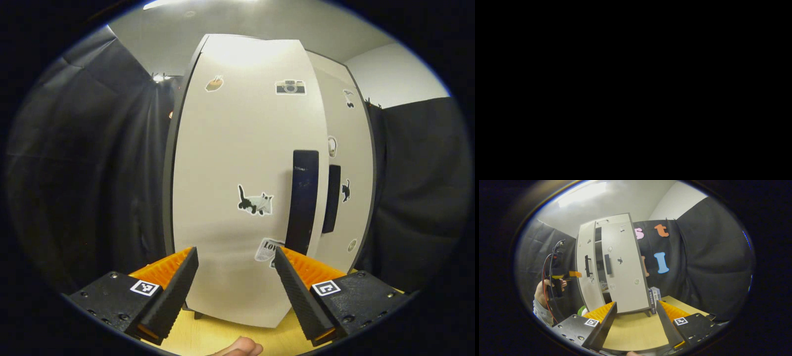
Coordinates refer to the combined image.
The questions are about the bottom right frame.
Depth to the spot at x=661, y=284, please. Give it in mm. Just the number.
1040

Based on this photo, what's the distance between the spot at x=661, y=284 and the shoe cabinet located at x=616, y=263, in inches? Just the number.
30.1

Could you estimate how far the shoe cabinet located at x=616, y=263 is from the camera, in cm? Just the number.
53.0

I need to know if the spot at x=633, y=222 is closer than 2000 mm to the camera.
yep

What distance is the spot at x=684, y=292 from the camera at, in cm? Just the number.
105.7

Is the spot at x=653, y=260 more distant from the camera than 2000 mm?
nope

